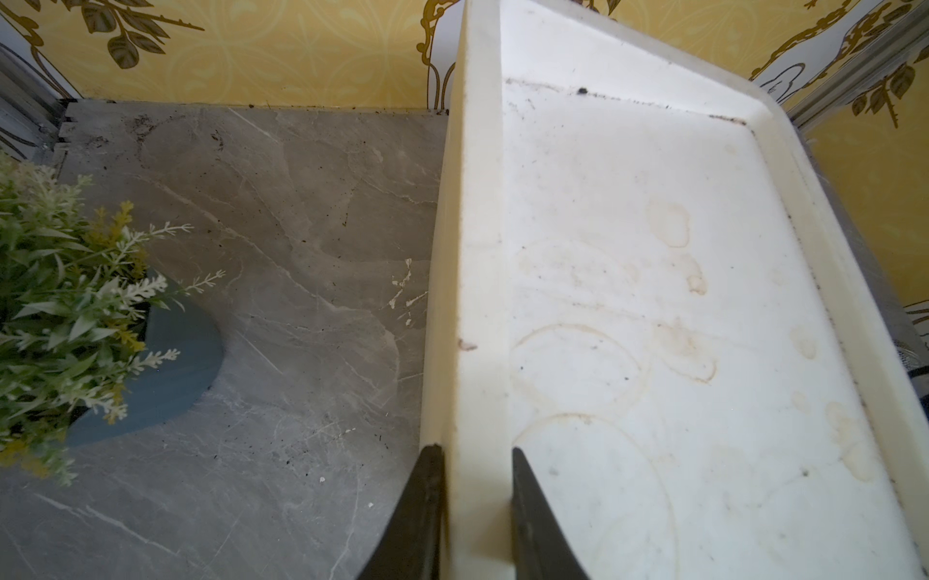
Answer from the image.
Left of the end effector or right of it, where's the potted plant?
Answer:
left
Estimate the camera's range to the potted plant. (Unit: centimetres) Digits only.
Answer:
16.4
